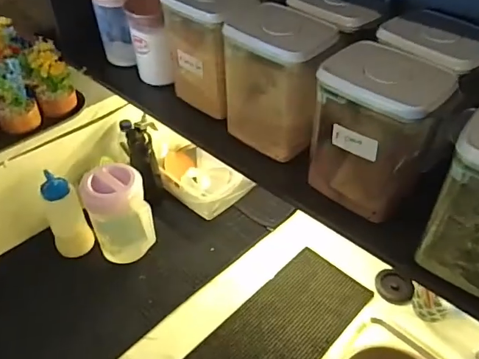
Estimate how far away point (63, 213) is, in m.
0.959
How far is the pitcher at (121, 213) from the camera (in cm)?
98.5
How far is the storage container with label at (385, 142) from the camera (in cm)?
58.5
